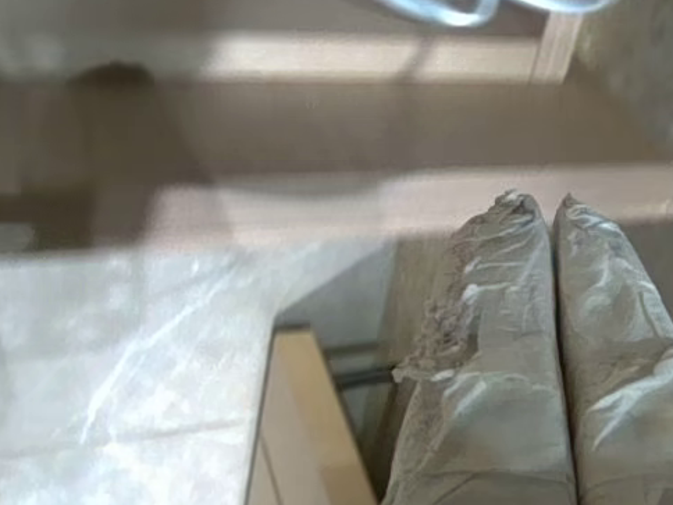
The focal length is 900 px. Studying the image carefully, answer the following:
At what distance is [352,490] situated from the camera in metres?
0.839

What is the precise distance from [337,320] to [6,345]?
0.340m

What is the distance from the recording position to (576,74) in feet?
1.407

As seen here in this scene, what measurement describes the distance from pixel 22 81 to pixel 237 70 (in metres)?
0.083

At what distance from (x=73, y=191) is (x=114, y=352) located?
67.2cm

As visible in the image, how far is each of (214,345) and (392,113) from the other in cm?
66.0

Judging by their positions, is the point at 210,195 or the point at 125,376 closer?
the point at 210,195

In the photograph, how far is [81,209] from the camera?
0.326m

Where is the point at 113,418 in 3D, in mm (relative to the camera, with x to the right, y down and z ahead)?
(-246, 186, 1036)

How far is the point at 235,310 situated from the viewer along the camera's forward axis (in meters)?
0.986

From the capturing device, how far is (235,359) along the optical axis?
1028mm

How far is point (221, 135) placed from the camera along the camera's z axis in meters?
0.365

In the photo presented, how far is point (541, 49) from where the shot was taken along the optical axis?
1.352 feet

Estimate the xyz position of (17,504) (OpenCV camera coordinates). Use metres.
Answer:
(-0.365, 0.293, 1.083)

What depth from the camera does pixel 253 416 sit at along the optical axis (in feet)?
3.579

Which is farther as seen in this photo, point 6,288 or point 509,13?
point 6,288

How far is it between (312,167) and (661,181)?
0.152 metres

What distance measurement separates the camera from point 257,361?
1.041 metres

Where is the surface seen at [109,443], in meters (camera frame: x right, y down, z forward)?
(-0.256, 0.219, 1.060)

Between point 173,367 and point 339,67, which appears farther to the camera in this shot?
point 173,367
